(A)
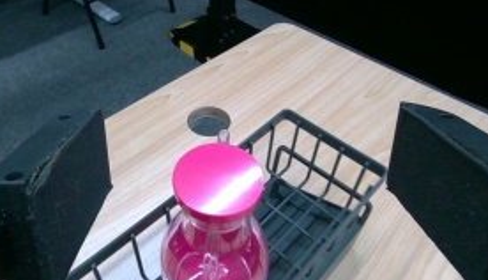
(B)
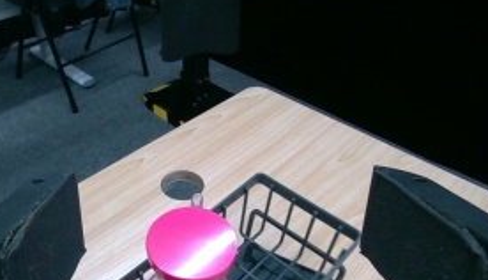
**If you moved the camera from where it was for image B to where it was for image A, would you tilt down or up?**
down

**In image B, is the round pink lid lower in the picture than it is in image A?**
yes

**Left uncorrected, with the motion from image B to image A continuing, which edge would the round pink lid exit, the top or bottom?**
top

